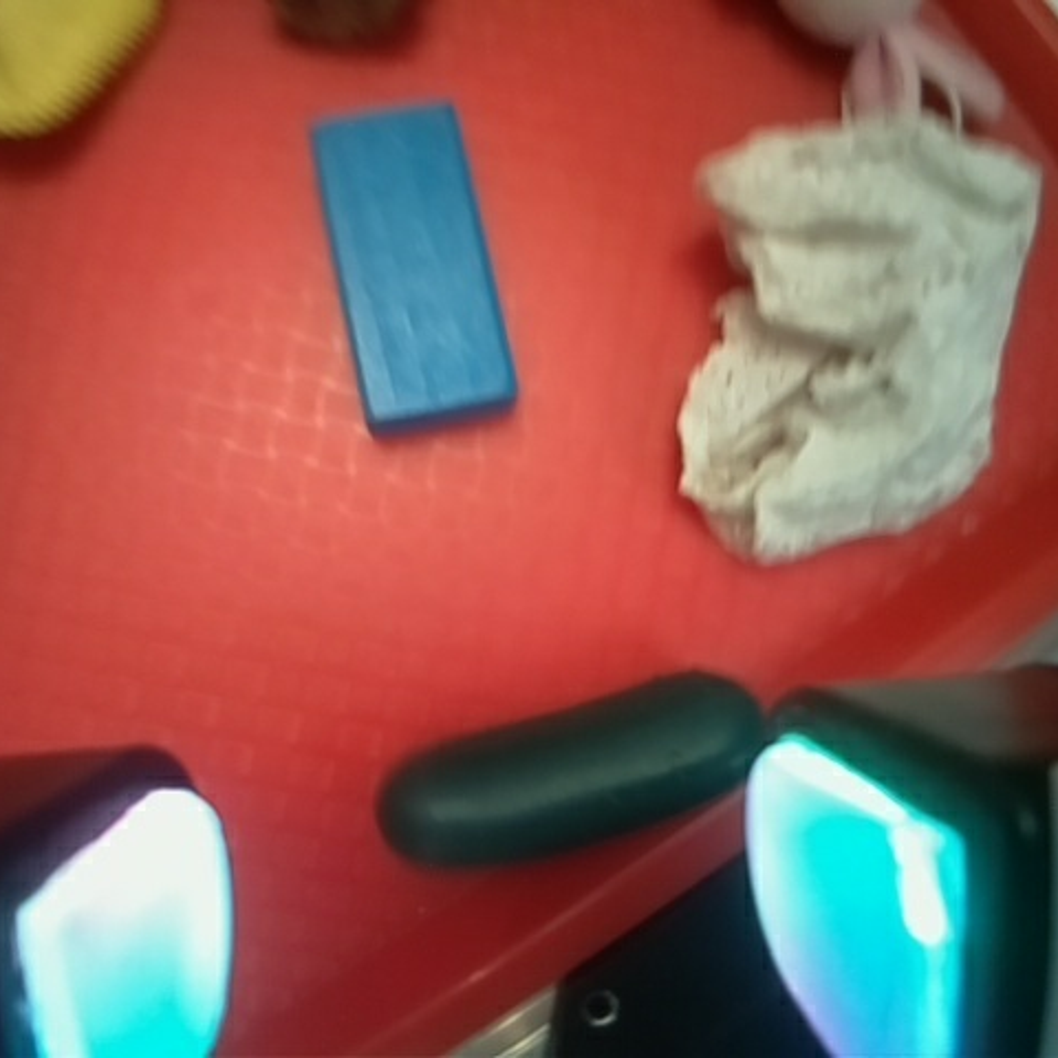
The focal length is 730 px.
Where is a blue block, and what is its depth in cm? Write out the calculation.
Pixel: (428, 336)
Opposite edges: (381, 110), (445, 421)
Apparent span = sqrt((445 - 381)^2 + (421 - 110)^2) = 318 px
Physical span ≈ 6.0 cm
Distance from the camera = focal length * physical span / apparent span = 730 * 6.0 / 318 = 13.8 cm
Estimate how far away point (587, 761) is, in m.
0.13
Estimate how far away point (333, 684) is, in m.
0.15
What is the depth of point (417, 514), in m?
0.15
